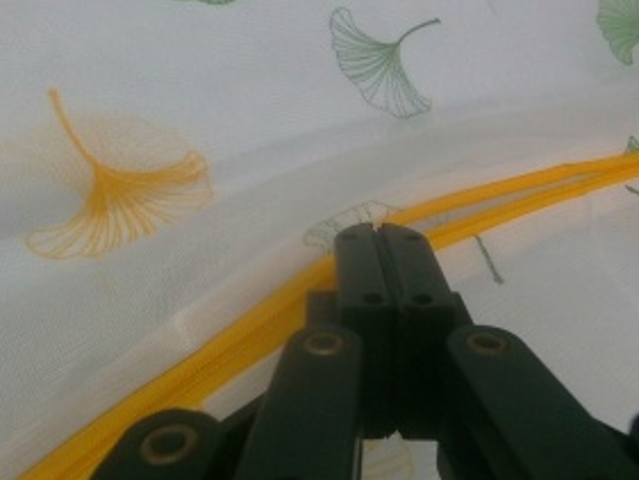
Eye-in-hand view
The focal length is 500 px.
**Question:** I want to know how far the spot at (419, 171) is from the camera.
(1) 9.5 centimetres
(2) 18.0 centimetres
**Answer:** 2

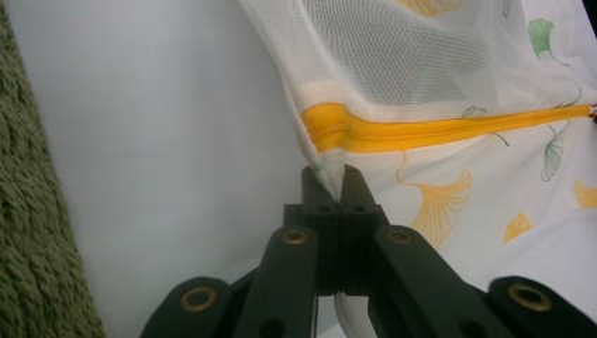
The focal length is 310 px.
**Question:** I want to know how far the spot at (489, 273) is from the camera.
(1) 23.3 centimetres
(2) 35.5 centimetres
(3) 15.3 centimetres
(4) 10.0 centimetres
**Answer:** 1

